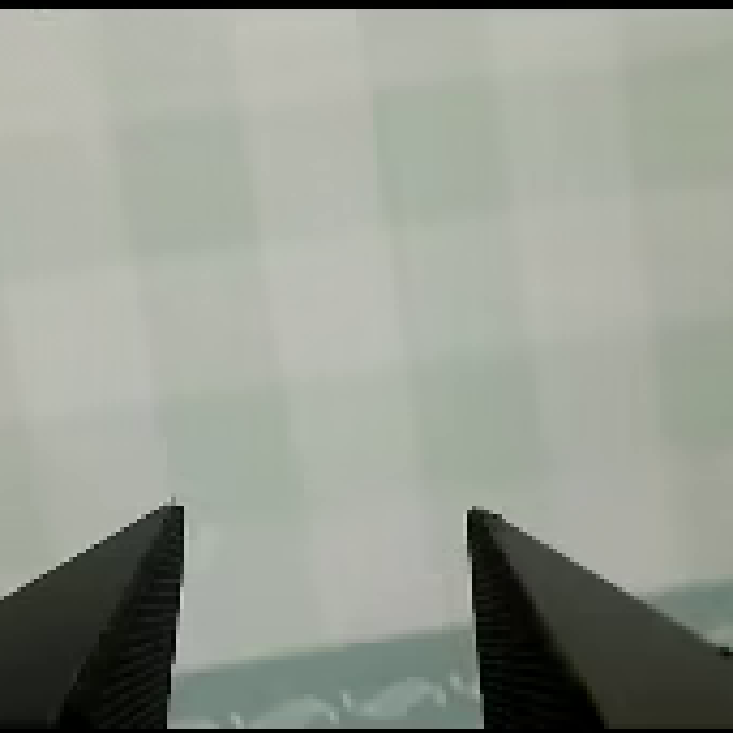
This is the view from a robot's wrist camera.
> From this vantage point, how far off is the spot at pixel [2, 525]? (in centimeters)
30.2 centimeters
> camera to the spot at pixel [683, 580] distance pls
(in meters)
0.325 meters
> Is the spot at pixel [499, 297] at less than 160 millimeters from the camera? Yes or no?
no
